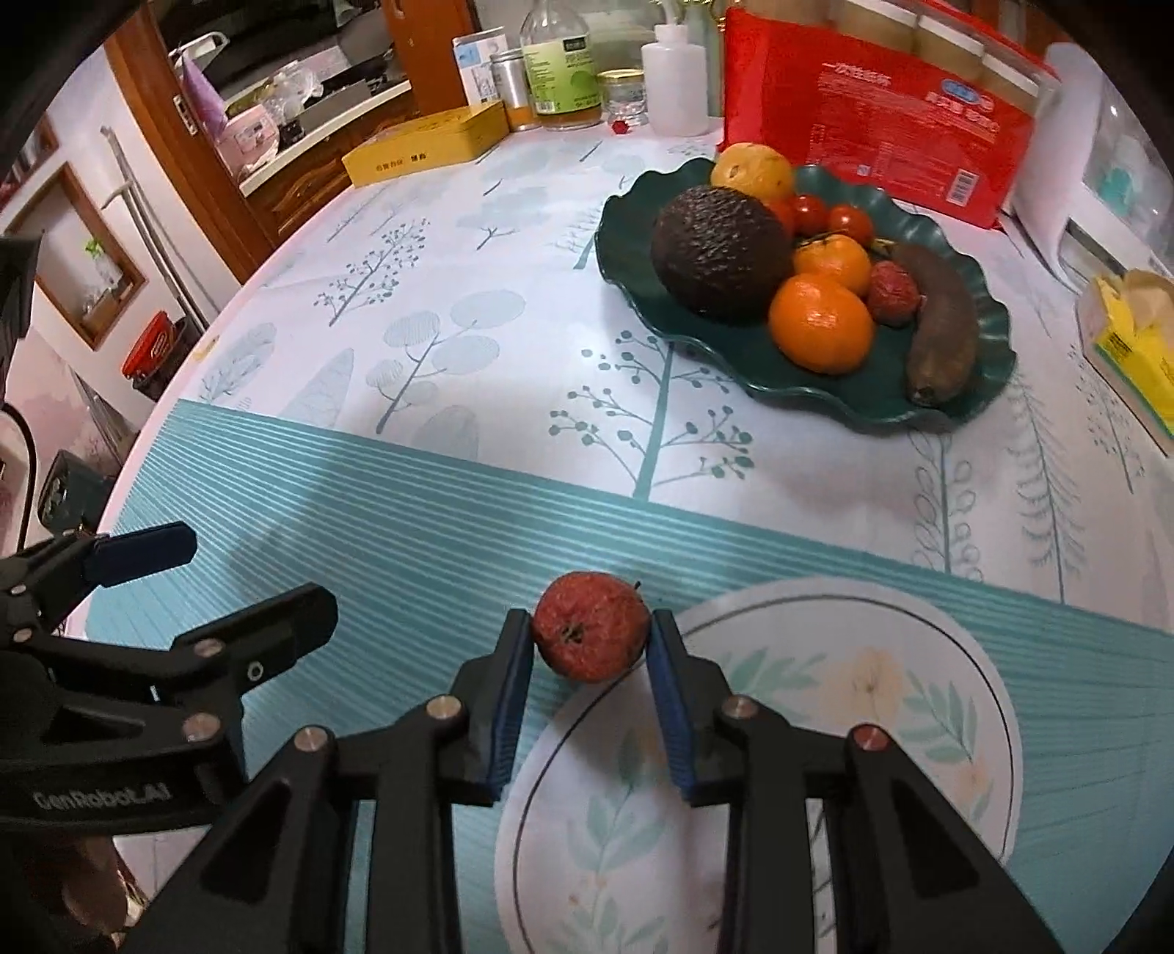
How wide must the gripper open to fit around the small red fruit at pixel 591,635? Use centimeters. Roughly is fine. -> 3 cm
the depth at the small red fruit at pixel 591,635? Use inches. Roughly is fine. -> 4 in
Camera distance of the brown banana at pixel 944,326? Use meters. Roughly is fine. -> 0.14 m
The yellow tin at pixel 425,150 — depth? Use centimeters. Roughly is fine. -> 34 cm
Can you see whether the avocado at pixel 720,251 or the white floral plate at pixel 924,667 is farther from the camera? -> the avocado
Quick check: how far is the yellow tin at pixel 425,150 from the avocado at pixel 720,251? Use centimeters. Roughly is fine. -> 40 cm
